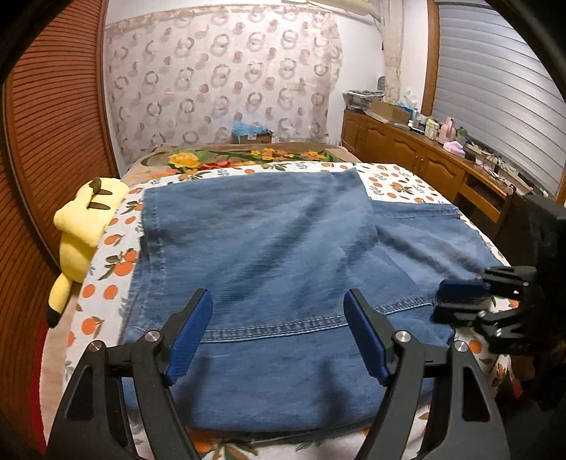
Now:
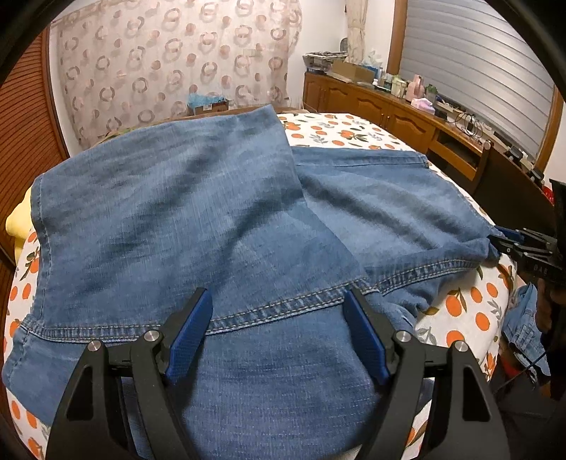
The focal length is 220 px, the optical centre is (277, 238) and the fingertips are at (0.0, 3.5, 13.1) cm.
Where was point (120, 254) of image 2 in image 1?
[258, 273]
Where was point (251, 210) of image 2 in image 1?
[354, 247]
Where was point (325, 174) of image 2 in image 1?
[390, 225]
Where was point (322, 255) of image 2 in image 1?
[397, 282]
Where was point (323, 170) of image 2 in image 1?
[387, 221]
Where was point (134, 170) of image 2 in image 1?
[261, 206]
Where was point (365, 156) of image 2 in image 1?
[414, 210]
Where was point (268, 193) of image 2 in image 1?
[362, 237]
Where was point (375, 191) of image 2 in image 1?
[424, 241]
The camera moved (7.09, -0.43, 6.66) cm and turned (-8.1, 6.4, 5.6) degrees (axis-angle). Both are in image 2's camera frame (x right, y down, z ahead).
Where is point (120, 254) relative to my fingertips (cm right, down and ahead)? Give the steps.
In image 1: (258, 273)
Lens distortion: too large to triangulate
Depth ≈ 11.7 cm
Right of the camera ≈ -10.3 cm
Down from the camera ≈ 1.0 cm
Offset = (right, down, depth) - fingertips = (-10.3, 1.0, 11.7) - (0.0, 3.5, 13.1) = (-10.3, -2.5, -1.4) cm
Would the fingertips close on that exact spot? no
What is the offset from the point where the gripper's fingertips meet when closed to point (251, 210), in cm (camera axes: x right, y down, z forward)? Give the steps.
In image 1: (354, 247)
Lens distortion: small
Corrected for the turn = (354, 247) rotated by (8.1, -6.4, -5.6) degrees = (327, 210)
Parallax in x = 327 - 251 = 76 px
Pixels from centre = 327 - 277 = 50 px
Depth = (focal length * move right - pixels from centre * move ahead) / parallax = (220 * 7.09 - 50 * 6.66) / 76 = (1559.8 - 333) / 76 = 1226.8 / 76 = 16.1 cm
Right of the camera = (x - centre x) * depth / focal length = (251 - 277) * 16.1 / 220 = -1.9 cm
Down from the camera = (y - centre y) * depth / focal length = (210 - 238) * 16.1 / 220 = -2.0 cm
Offset = (right, down, depth) - fingertips = (-1.9, -2.0, 16.1) - (0.0, 3.5, 13.1) = (-1.9, -5.5, 3.0) cm
Would the fingertips close on that exact spot? no
